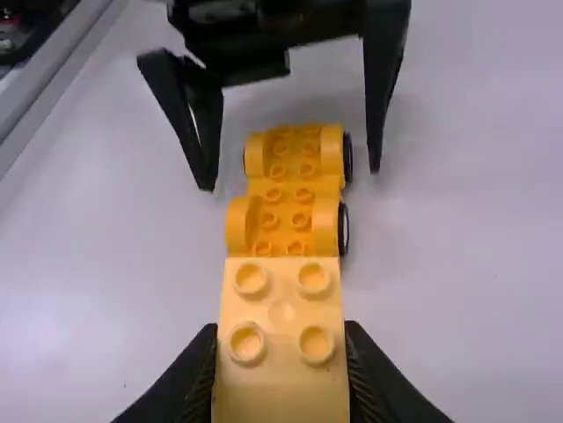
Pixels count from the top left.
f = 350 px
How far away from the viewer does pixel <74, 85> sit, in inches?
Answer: Pixel <74, 85> sits 14.4 inches from the camera.
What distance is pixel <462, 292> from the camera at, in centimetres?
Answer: The z-distance from the camera to pixel <462, 292> is 15.6 centimetres.
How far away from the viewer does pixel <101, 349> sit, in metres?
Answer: Measured from the camera, pixel <101, 349> is 0.184 metres away.
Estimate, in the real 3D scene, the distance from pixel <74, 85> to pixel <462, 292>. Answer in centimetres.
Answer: From pixel <74, 85> to pixel <462, 292> it is 40.8 centimetres.
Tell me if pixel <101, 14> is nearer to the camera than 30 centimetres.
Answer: no
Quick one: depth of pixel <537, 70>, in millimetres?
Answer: The camera sees pixel <537, 70> at a depth of 220 millimetres.
